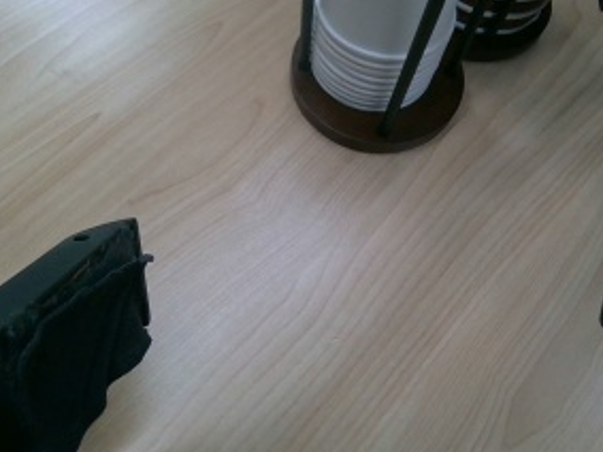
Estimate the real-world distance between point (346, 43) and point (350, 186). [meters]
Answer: approx 0.077 meters
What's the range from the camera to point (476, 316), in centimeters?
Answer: The depth is 23.7 centimeters.
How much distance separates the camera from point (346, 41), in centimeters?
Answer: 22.9 centimeters, roughly.
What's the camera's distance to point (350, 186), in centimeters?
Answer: Depth: 26.3 centimeters.
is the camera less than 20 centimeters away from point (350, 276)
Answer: No
